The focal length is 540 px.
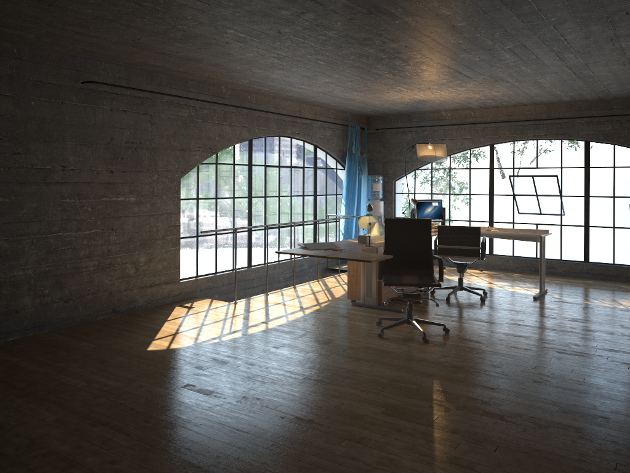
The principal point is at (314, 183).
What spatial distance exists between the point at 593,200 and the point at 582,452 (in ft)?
57.4

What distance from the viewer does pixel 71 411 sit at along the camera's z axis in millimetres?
3183

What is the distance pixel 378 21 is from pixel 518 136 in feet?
16.7

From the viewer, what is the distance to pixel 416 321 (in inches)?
192

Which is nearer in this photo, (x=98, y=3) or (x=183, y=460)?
(x=183, y=460)

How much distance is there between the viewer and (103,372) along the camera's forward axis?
383 centimetres

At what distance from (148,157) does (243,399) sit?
319 cm

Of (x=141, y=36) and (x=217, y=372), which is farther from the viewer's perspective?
(x=141, y=36)

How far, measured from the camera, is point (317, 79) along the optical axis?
20.3ft

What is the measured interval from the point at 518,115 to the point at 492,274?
2.43 m

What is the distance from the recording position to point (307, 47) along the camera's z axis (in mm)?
4698

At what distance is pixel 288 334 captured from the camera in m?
4.80

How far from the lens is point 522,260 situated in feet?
27.0

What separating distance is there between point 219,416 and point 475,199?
69.5 feet

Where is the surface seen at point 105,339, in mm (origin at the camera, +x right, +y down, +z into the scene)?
(-1790, 1326, 4641)

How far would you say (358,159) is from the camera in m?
9.15

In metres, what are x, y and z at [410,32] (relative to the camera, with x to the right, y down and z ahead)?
(0.74, -1.17, 4.24)

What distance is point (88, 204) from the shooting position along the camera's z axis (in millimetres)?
5201

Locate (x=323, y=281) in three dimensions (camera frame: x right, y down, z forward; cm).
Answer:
(11, 133, 736)

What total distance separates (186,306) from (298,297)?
1.29 meters

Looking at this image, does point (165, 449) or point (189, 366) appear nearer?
point (165, 449)

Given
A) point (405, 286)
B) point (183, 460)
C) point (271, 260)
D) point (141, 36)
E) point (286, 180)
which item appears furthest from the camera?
point (286, 180)

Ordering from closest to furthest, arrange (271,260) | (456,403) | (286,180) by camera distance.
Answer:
(456,403) < (271,260) < (286,180)
